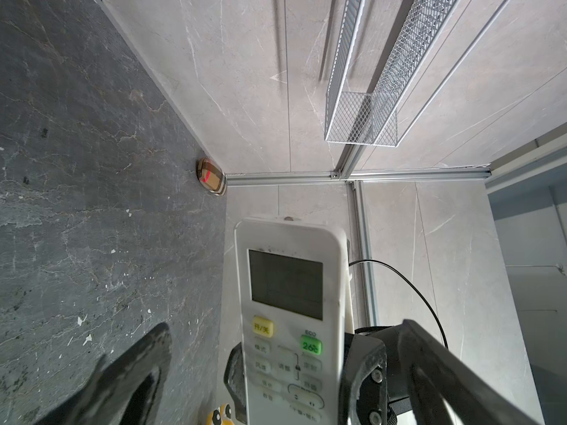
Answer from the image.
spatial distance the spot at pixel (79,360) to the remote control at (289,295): 282 millimetres
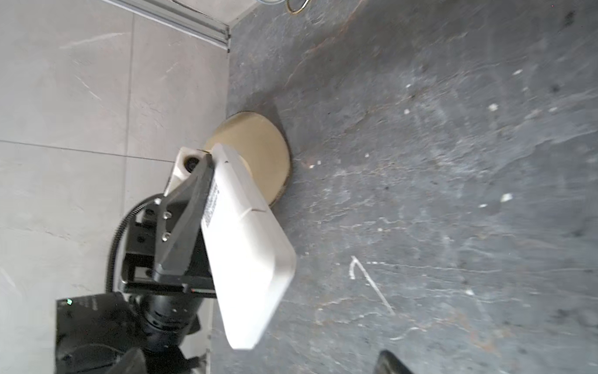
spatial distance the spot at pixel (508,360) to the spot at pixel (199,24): 706 millimetres
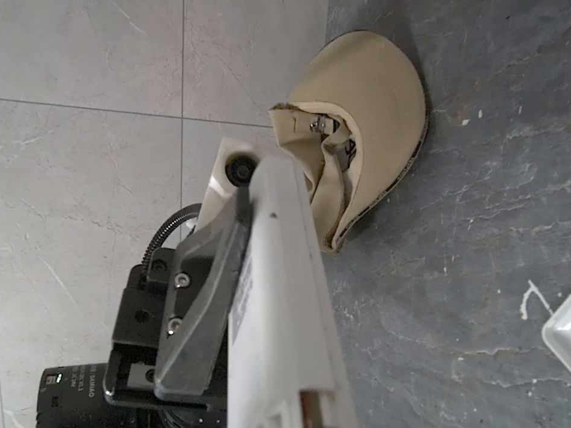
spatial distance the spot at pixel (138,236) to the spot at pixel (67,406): 391 millimetres
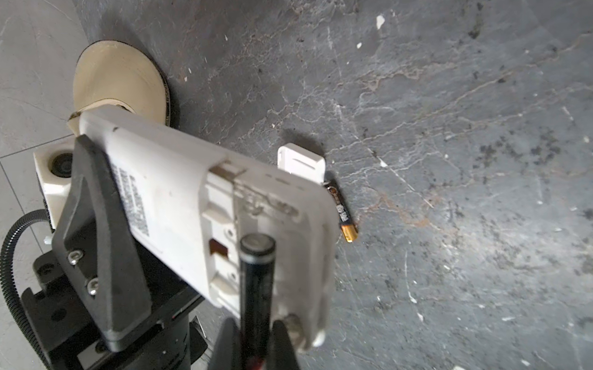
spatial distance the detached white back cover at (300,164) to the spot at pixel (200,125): 148 millimetres
